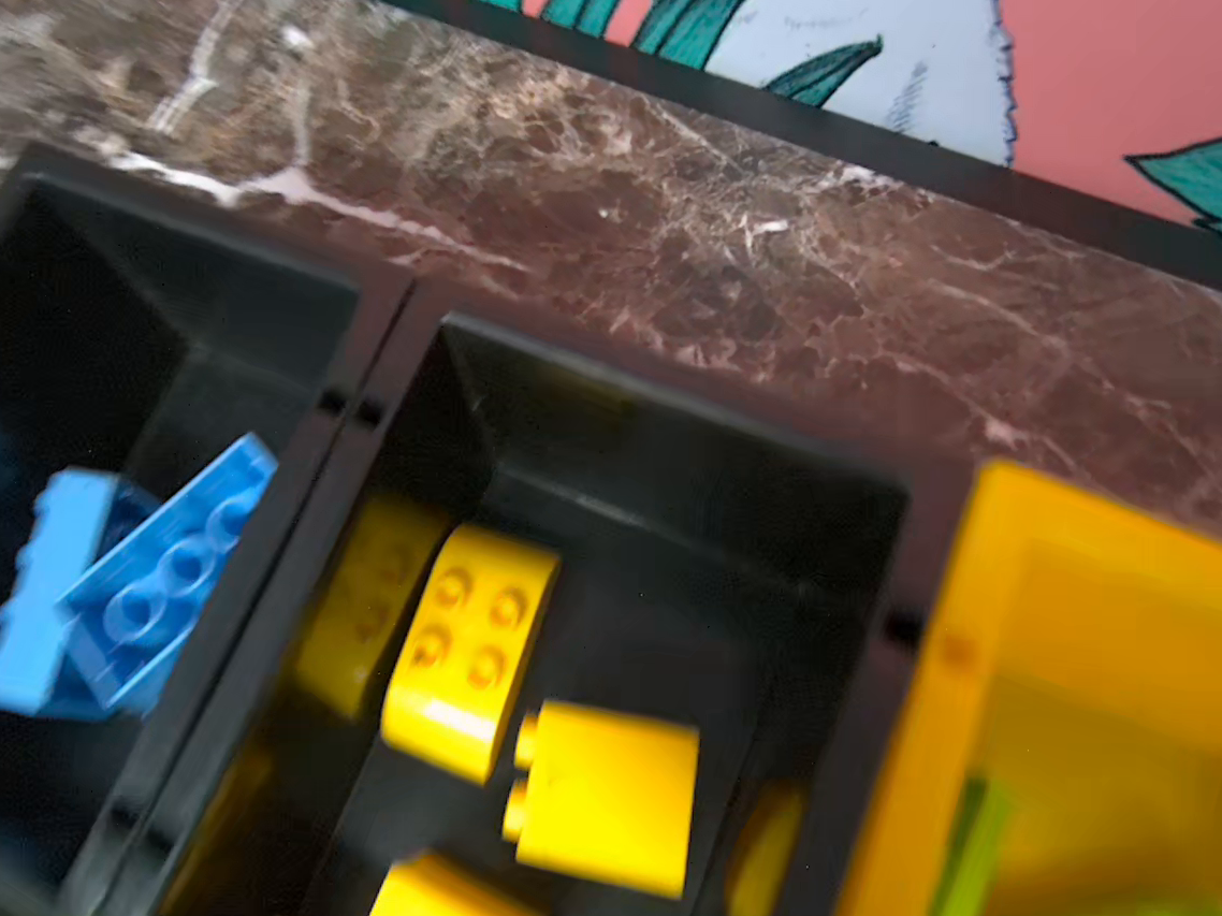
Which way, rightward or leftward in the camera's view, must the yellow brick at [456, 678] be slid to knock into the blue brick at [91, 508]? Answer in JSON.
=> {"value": "leftward"}
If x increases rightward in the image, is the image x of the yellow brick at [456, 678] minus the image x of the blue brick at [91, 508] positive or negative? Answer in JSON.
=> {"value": "positive"}
